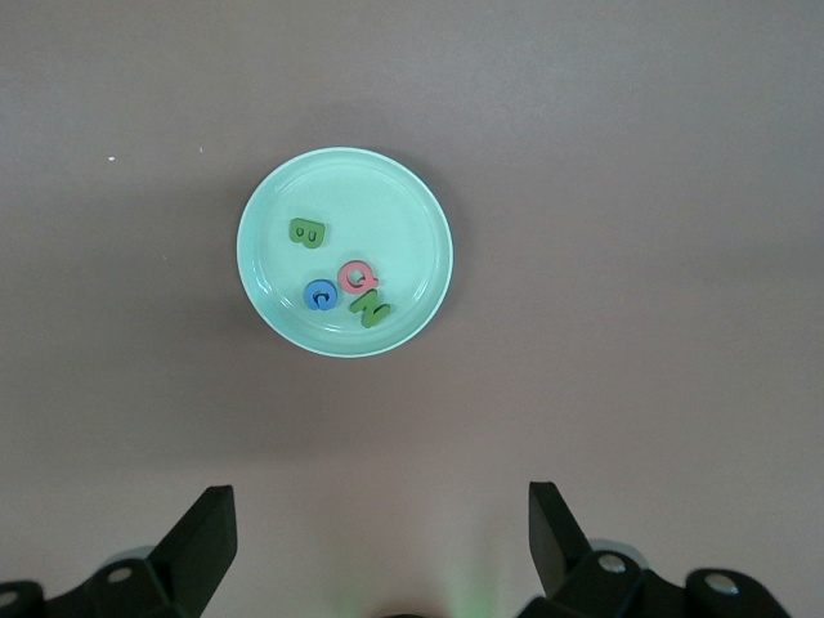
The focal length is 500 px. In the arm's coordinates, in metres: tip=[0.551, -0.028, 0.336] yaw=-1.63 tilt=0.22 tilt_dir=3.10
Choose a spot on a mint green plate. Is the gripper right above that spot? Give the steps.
Mint green plate: pixel (381, 218)
Going straight down, the gripper lands at: (397, 258)
Error right in the image ≈ -0.014 m
Error up in the image ≈ 0.038 m
Image right, in the arm's axes = (cos(yaw), sin(yaw)) = (cos(-1.63), sin(-1.63)) = (-0.059, -0.998)
Image up, in the arm's axes = (-sin(yaw), cos(yaw)) = (0.998, -0.059)
Move = error right · image right + error up · image up = -0.014 · (-0.059, -0.998) + 0.038 · (0.998, -0.059) = (0.039, 0.012) m
New position = tip + move = (0.551, -0.028) + (0.039, 0.012) = (0.590, -0.016) m
Length of the move = √(0.039² + 0.012²) = 0.041 m
Lined up (within 0.02 m)? 0.041 ≥ 0.02, so no
